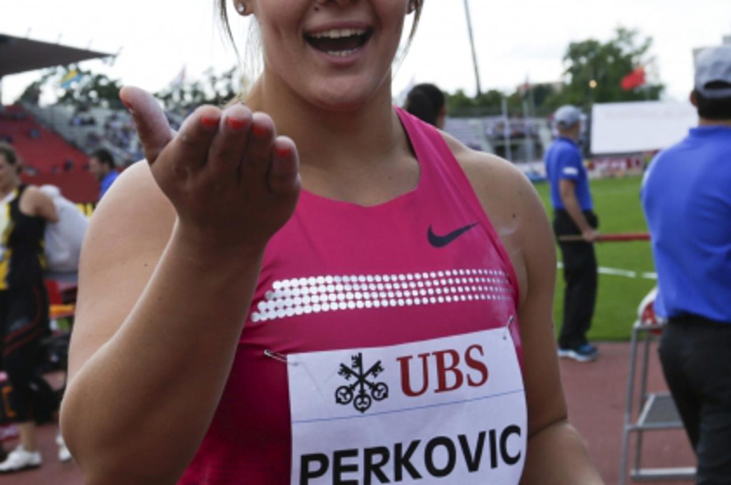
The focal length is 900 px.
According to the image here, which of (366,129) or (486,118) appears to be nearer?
(366,129)

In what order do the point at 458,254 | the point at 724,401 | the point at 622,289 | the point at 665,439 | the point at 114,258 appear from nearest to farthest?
the point at 114,258
the point at 458,254
the point at 724,401
the point at 665,439
the point at 622,289

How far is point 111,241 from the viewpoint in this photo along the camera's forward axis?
1230 mm

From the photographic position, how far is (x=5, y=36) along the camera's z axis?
95.1 feet

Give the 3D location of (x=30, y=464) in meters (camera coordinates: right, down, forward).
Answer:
(-2.16, 1.43, 5.78)

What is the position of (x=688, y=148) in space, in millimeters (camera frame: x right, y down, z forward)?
(1199, -351, 3334)

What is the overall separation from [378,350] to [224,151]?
0.58m

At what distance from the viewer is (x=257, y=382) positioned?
1264 millimetres

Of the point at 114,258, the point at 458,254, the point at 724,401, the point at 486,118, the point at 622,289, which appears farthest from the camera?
the point at 486,118

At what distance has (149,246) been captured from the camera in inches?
48.5

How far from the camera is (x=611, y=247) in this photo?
690 inches

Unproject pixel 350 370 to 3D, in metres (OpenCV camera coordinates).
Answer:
(-0.02, 0.19, 1.30)

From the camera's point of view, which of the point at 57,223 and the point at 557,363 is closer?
the point at 557,363

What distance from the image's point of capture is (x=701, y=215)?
10.6ft

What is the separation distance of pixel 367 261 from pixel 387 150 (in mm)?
294

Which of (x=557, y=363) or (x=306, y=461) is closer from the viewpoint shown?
(x=306, y=461)

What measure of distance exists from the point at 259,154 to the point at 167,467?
1.41 ft

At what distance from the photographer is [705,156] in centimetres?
326

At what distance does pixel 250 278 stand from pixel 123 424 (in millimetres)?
225

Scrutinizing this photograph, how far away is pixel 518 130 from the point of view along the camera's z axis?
2258 inches

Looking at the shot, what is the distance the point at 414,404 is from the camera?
1344mm

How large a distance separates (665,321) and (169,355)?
2.96 meters

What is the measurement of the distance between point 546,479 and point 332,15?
2.88ft
